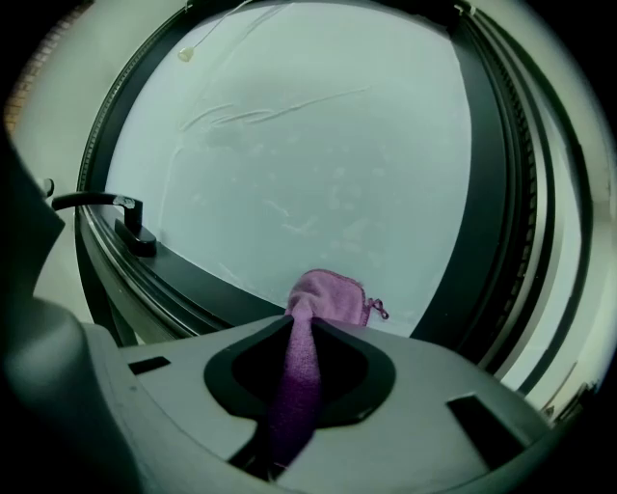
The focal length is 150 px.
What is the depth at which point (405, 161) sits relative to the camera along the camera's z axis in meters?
0.119

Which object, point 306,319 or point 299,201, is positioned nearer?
point 306,319

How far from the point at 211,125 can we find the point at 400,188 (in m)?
0.237

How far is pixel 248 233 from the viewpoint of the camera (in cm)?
14.7

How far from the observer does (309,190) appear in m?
0.134

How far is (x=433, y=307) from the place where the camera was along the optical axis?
12.7 centimetres

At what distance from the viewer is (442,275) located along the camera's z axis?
126 millimetres

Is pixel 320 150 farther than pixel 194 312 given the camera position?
No

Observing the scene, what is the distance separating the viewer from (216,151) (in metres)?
0.140

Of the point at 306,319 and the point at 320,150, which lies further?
the point at 320,150

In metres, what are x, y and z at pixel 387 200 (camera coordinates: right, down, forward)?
(0.075, -0.042, 0.127)

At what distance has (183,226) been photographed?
6.17 inches

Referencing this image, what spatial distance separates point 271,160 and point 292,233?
0.079m

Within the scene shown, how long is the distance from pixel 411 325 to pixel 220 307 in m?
0.228

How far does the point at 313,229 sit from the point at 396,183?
9.4 cm

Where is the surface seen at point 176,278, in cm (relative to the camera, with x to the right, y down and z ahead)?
(-18.3, 4.7, 15.8)

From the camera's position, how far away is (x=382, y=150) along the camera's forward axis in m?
0.121
